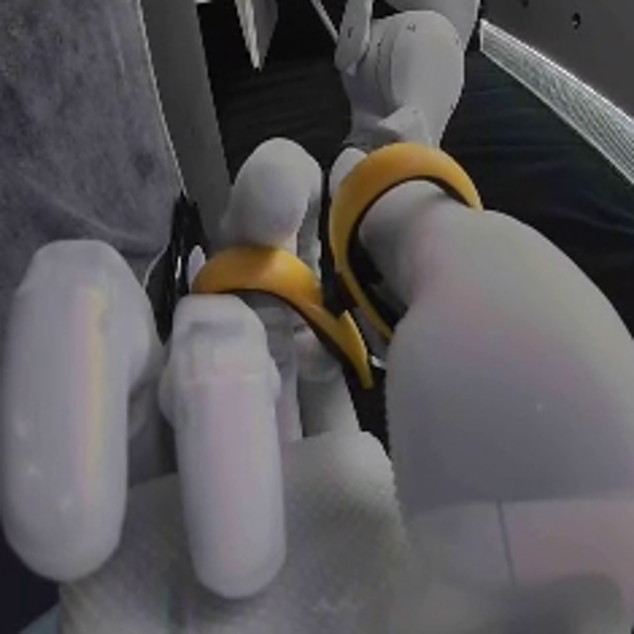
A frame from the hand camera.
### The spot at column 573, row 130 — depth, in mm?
1613 mm.

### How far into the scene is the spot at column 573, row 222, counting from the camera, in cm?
119.4 cm.

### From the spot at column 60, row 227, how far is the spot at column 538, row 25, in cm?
253.8 cm.

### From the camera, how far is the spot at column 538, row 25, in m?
1.677 m.

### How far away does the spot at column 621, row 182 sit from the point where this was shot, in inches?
52.3 in.

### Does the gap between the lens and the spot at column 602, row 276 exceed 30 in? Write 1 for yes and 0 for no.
1

